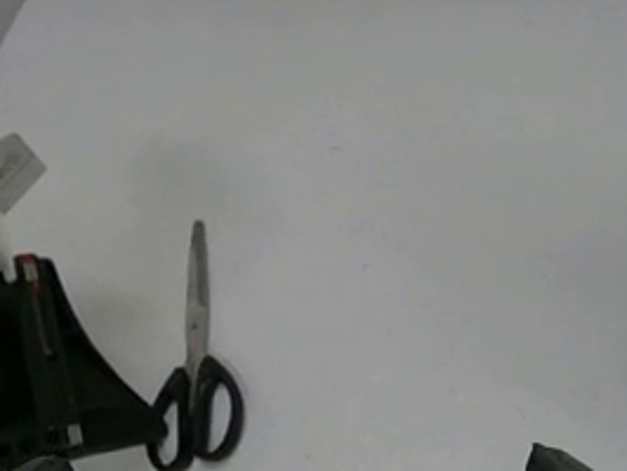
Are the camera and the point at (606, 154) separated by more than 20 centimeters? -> yep
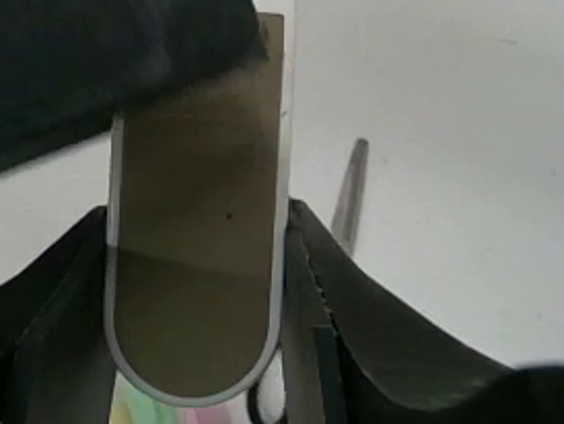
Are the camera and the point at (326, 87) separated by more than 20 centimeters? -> yep
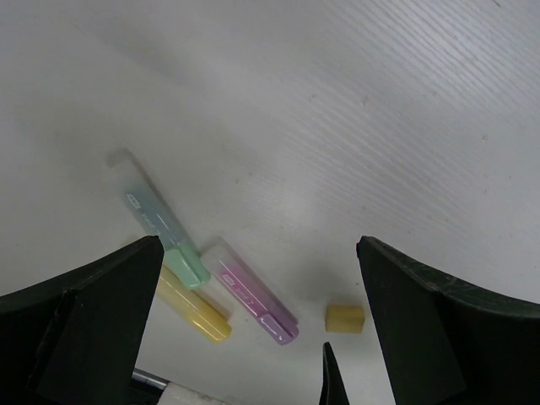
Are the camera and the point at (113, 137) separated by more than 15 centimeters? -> yep
